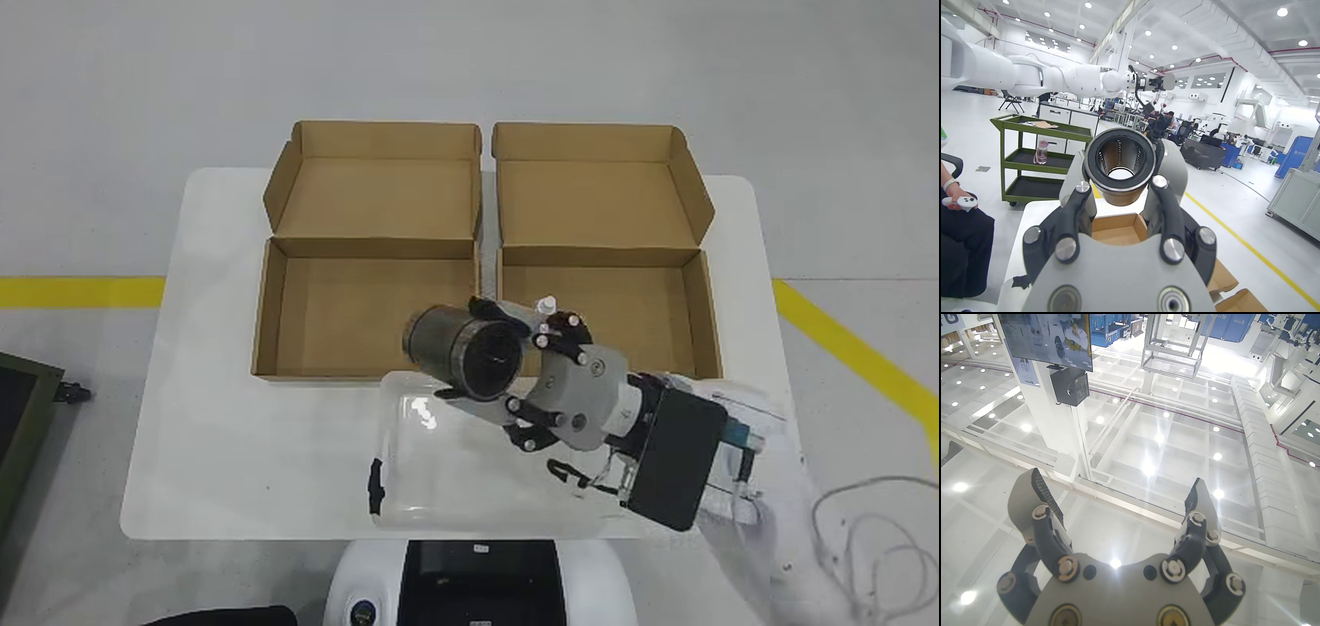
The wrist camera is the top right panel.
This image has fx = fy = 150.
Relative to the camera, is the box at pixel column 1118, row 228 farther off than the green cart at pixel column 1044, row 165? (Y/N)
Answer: N.
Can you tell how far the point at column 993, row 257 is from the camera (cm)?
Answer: Roughly 84.2 cm.
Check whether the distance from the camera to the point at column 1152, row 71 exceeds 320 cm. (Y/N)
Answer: Y.
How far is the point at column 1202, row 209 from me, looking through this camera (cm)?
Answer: Roughly 182.0 cm.
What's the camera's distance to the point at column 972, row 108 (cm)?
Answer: Roughly 351.4 cm.
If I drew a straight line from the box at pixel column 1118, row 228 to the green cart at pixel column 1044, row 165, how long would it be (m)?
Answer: Roughly 0.987 m.
